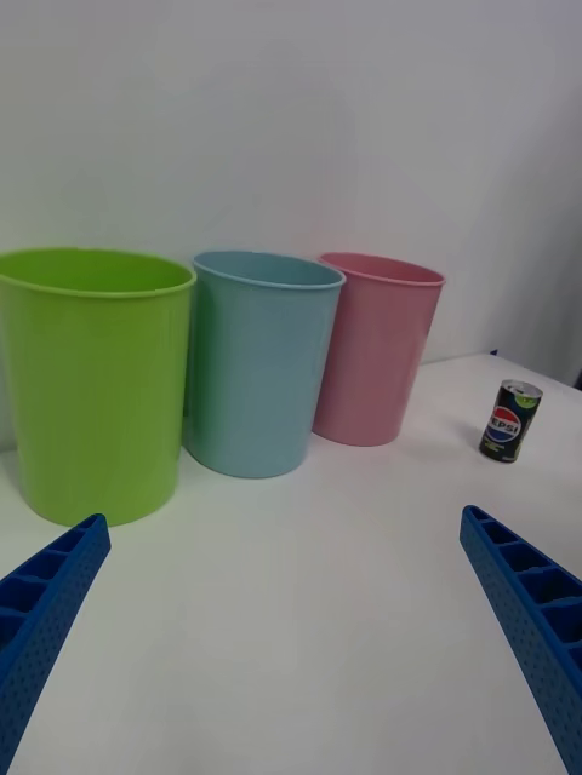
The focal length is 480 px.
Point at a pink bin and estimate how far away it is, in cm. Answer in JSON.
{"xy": [376, 346], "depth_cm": 56.7}
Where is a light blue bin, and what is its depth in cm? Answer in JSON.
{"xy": [258, 359], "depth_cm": 46.4}
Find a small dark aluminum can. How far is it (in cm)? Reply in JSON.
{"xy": [511, 422], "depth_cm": 61.9}
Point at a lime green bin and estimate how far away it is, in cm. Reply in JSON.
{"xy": [89, 377], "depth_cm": 36.6}
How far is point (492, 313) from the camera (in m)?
1.021
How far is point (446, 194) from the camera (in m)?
0.777
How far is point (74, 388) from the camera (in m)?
0.368
